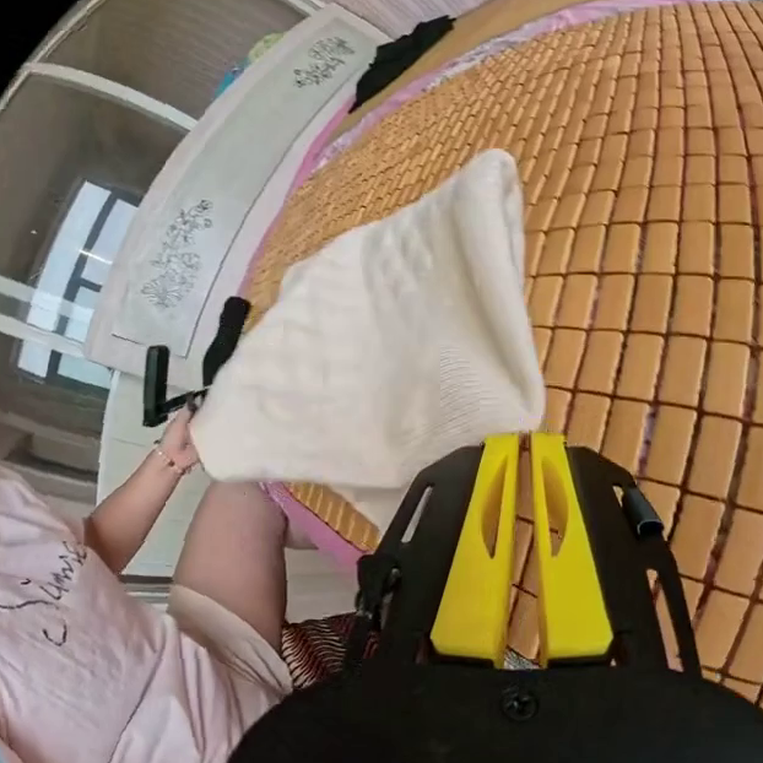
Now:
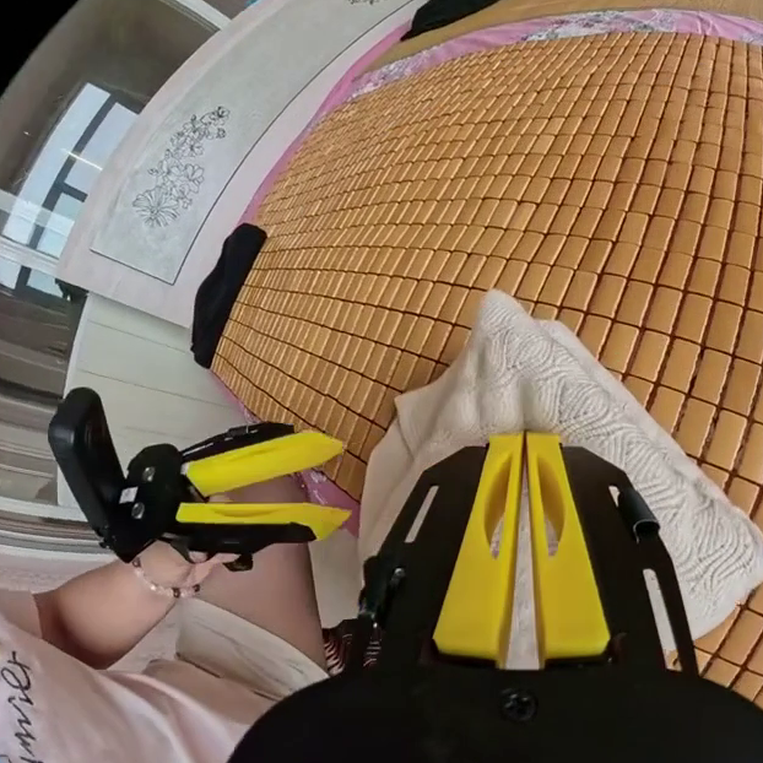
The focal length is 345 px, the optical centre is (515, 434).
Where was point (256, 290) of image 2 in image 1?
[248, 350]
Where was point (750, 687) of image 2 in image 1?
hidden
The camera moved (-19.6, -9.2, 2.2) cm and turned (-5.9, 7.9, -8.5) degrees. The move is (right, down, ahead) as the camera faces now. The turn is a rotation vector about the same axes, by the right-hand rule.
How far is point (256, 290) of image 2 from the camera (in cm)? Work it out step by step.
Same point in image 1: (248, 350)
Lens distortion: too large to triangulate
Depth ≈ 59.0 cm
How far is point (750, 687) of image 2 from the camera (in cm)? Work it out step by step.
Same point in image 1: hidden, so can't triangulate
Depth ≈ 18.7 cm
